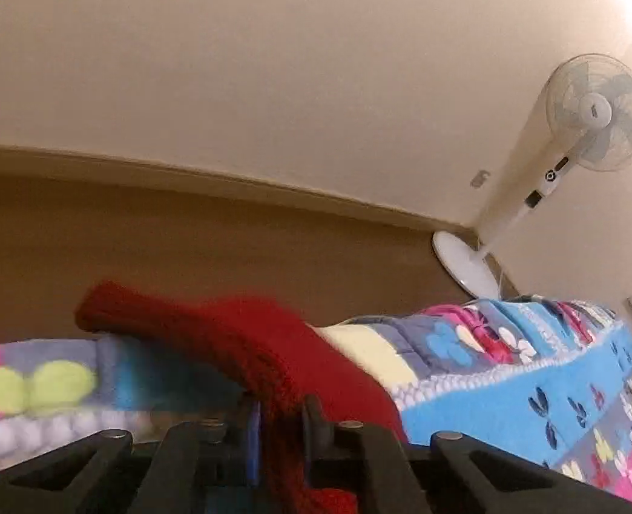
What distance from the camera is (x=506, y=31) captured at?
1222 mm

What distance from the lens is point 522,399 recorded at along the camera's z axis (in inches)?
17.79

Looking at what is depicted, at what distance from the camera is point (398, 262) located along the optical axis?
1.60m

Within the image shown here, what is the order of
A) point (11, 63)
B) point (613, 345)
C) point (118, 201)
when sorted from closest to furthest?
point (11, 63) < point (613, 345) < point (118, 201)

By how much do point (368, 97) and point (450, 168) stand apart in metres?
0.54

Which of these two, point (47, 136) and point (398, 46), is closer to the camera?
point (47, 136)

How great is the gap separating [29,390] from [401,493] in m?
0.19

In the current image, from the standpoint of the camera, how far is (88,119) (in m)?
0.91

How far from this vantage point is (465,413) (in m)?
0.37

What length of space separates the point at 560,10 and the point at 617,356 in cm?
112.8

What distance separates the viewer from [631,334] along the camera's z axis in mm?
1095

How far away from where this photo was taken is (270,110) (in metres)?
1.13

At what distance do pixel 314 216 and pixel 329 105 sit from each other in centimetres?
42.5

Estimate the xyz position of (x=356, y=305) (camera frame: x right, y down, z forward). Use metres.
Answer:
(0.117, 0.138, 1.298)

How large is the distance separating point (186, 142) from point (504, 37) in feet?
3.39

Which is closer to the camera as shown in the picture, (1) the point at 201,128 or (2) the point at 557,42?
(1) the point at 201,128

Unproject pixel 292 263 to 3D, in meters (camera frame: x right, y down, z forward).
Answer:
(-0.067, 0.019, 1.273)

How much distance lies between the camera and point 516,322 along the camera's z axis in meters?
0.60

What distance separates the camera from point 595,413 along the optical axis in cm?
58.0

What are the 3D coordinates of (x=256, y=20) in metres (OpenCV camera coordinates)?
(-0.125, -0.537, 0.915)

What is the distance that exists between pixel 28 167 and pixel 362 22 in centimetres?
89.2

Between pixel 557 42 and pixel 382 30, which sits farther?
pixel 557 42

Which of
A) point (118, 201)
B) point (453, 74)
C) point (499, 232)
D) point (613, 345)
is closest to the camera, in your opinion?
point (613, 345)
